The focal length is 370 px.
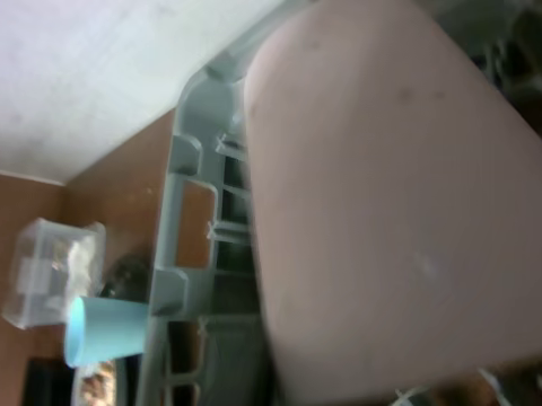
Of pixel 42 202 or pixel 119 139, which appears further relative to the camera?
pixel 42 202

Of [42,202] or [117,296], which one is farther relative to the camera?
[42,202]

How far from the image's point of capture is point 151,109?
0.567 meters

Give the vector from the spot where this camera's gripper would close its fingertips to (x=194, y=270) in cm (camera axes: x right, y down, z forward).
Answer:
(-5.5, 1.1, 15.8)

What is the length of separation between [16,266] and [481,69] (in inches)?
39.43

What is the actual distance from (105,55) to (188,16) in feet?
0.446

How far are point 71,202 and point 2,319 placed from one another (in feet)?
1.284

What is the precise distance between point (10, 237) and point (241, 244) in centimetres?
107.5

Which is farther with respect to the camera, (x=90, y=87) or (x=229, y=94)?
(x=90, y=87)

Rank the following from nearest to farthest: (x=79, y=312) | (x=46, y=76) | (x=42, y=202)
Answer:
(x=79, y=312), (x=46, y=76), (x=42, y=202)

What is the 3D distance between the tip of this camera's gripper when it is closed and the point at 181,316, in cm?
16.5

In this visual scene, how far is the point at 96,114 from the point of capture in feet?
1.993

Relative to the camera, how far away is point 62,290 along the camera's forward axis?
0.744m

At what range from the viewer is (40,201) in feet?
3.701

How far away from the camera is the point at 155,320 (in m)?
0.234

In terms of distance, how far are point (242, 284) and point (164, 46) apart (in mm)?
295

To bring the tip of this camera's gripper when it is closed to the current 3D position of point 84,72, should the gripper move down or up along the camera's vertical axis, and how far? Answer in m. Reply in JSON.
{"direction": "up", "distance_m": 0.205}

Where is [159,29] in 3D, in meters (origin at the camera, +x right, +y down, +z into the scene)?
(-0.117, -0.183, 0.389)

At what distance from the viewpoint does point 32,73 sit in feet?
1.640

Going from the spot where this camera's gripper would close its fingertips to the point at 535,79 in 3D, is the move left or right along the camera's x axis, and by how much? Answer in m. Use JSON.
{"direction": "right", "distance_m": 0.122}

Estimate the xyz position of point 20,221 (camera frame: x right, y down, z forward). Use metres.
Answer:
(-0.730, 0.055, 1.089)

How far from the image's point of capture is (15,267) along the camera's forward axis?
0.872 m

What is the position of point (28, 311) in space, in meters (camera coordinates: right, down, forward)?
(-0.433, 0.195, 0.666)

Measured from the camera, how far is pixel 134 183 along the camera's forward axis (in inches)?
24.40

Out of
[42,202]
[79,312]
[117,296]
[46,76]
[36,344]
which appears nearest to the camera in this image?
[79,312]

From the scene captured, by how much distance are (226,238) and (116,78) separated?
337 millimetres

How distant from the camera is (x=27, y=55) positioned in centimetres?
45.9
